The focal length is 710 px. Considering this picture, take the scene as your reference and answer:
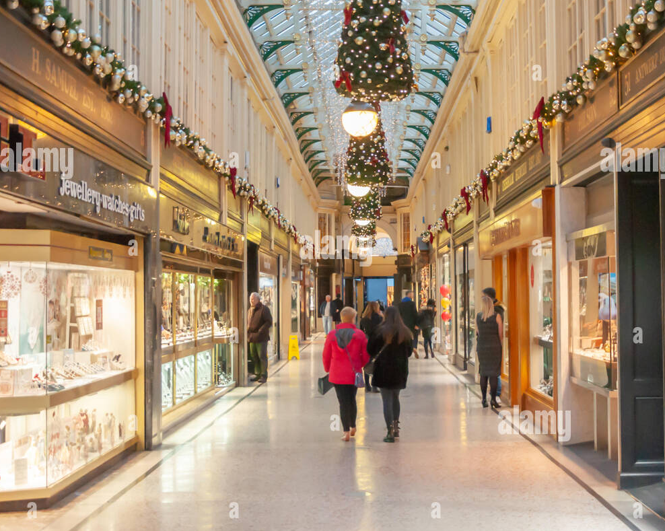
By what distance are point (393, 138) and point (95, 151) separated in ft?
64.0

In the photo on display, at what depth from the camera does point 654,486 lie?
211 inches

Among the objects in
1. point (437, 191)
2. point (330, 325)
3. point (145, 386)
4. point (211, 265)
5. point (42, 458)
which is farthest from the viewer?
point (330, 325)

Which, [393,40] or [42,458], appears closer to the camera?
[42,458]

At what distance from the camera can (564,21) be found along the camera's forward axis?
7.41m

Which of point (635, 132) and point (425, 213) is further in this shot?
point (425, 213)

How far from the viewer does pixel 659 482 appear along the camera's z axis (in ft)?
17.7

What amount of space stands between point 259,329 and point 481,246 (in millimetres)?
4160

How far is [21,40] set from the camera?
14.5 feet

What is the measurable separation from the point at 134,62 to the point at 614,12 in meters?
4.46

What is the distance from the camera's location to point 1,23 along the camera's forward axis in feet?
13.6

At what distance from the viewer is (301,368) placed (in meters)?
15.5

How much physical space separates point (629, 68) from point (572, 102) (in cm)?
124

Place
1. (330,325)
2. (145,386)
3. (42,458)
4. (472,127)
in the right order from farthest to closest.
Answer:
(330,325) > (472,127) > (145,386) > (42,458)

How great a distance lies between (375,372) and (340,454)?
113 cm

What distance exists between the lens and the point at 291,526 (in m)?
4.58

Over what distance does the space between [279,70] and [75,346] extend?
38.3 feet

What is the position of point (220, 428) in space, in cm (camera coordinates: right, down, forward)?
(-133, 194, 837)

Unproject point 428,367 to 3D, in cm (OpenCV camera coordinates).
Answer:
(217, 230, 1587)

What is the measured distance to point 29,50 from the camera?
4539 mm

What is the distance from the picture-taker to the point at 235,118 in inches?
495

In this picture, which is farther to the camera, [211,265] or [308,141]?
[308,141]

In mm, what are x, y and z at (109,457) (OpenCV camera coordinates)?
(-1997, 1717, 6288)
